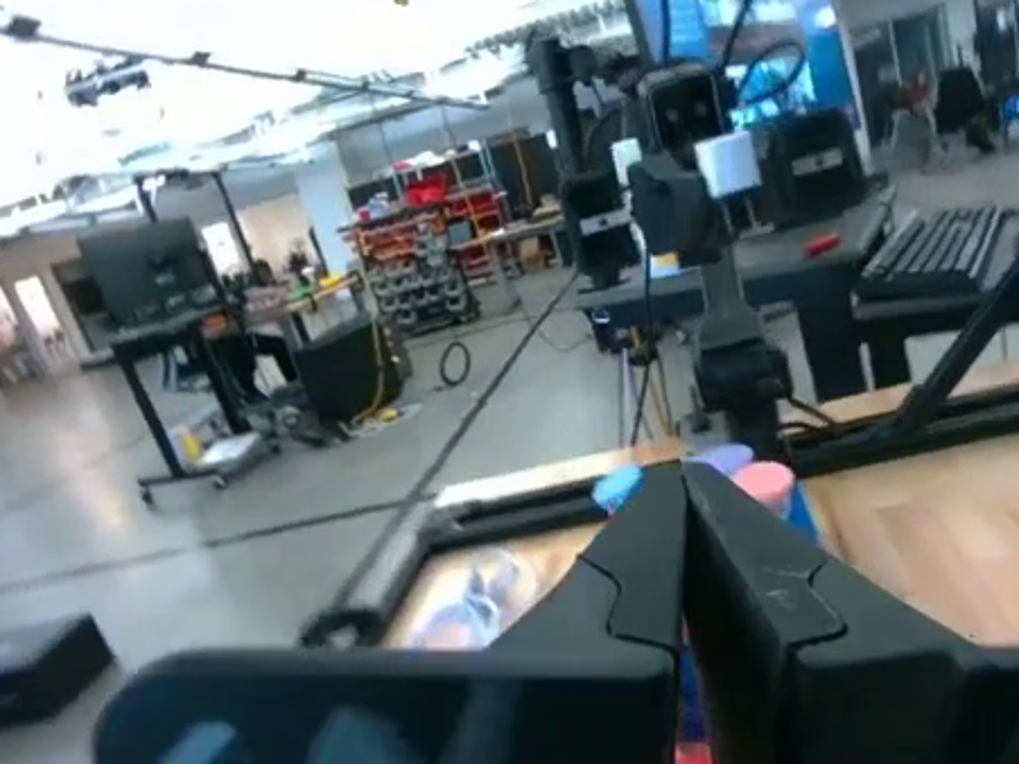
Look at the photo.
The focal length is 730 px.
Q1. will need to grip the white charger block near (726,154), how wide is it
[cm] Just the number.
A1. 2.9

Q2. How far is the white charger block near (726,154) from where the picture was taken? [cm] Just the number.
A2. 38.2

